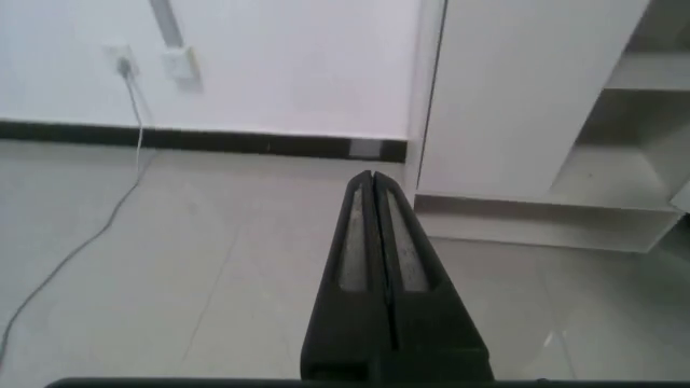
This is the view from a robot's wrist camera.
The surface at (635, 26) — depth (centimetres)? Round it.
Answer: The surface at (635, 26) sits about 40 cm away.
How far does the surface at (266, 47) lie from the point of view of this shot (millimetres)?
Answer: The depth is 707 mm.
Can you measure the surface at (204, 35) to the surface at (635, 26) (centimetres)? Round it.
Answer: I get 70 cm.
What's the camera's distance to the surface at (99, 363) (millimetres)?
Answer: It's 551 mm away.
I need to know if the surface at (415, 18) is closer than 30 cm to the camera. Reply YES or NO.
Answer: NO
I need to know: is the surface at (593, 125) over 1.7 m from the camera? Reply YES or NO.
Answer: NO
